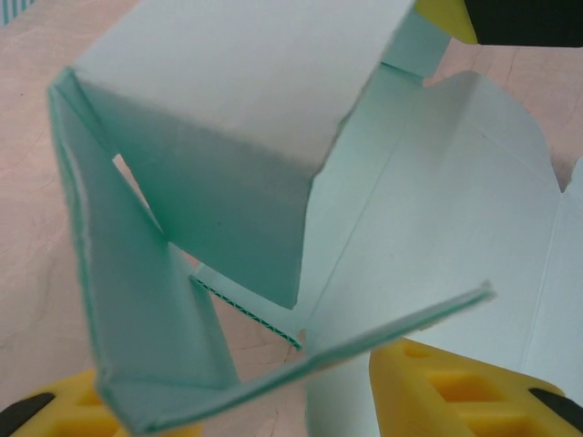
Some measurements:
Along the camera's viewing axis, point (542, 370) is 7.2 in out.
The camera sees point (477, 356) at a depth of 7.3 in.
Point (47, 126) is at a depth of 11.9 in.
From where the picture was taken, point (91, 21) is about 14.0 in away.
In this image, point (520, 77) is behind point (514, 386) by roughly 7.9 in.
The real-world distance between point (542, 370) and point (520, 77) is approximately 8.1 in.
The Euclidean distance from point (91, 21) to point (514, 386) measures 17.3 in.
